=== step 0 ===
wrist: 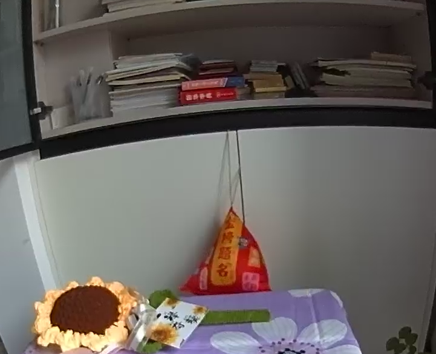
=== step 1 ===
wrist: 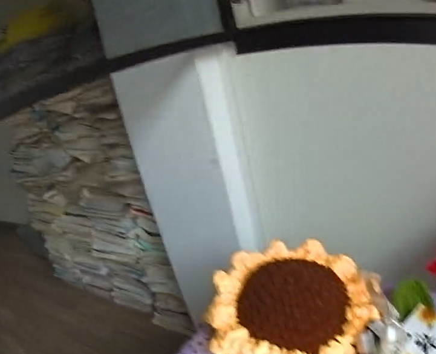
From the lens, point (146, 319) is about 50.1in away.
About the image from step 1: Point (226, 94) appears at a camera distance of 28.3in.
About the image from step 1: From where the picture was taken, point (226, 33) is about 25.8in away.
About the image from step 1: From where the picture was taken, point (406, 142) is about 22.4in away.
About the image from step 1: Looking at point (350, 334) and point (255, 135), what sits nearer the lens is point (350, 334).
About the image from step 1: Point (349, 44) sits 22.4in from the camera.
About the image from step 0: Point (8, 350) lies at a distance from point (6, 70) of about 32.4in.
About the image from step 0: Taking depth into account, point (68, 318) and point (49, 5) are 32.2in apart.
